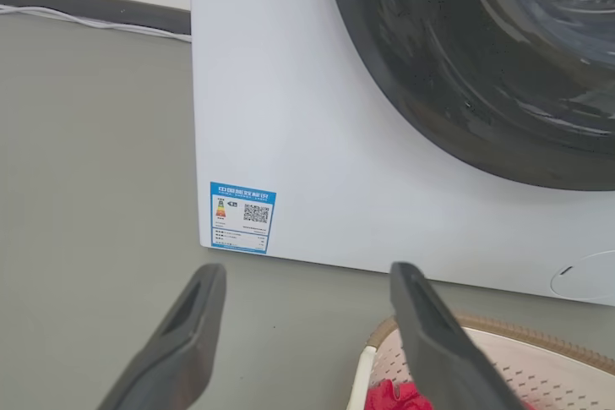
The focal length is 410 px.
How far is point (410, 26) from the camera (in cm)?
25.1
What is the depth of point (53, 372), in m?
0.40
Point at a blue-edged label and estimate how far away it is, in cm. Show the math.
Position in the image: (242, 206)
Endpoints: (210, 214), (271, 222)
Apparent span = sqrt((271 - 210)^2 + (222 - 214)^2) = 62 px
Actual span ≈ 6.4 cm
Depth = focal length * actual span / apparent span = 410 * 6.4 / 62 = 42.3 cm
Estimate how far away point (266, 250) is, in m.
0.48
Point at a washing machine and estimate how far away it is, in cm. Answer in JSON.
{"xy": [524, 105], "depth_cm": 29.2}
